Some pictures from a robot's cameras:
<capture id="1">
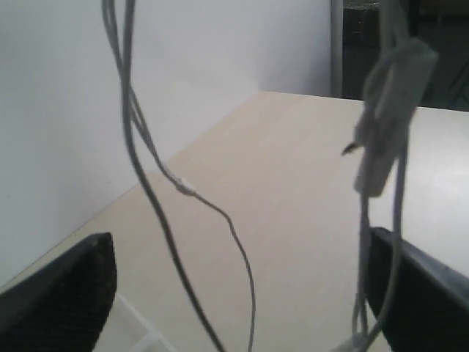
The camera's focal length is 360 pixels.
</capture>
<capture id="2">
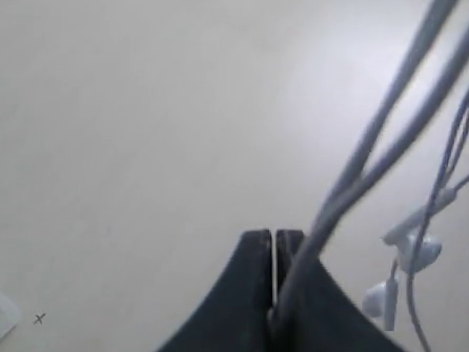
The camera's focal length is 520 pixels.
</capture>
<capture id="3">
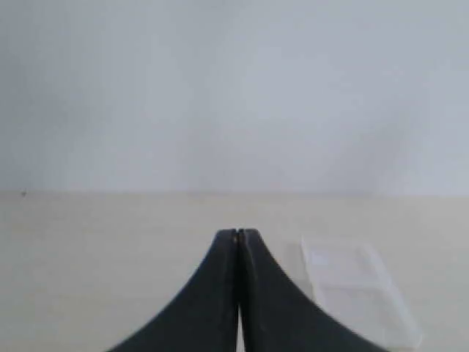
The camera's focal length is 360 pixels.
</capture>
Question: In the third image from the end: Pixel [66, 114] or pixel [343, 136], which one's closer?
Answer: pixel [66, 114]

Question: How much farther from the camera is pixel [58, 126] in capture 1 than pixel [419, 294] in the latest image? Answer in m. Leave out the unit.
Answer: 0.085

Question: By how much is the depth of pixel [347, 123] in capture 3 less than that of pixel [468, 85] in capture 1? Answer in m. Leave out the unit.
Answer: 1.490

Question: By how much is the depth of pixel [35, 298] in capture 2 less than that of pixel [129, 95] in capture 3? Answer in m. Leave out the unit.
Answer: 0.203

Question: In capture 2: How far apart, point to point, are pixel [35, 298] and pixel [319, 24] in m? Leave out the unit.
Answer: 0.493

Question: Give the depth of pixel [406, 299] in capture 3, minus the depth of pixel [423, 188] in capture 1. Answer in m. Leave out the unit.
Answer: -0.117

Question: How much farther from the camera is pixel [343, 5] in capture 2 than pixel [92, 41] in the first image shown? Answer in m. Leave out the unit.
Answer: 0.137

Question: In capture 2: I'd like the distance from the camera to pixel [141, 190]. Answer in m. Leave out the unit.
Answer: 0.498

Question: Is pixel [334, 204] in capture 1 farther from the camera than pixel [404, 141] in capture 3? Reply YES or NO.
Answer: NO

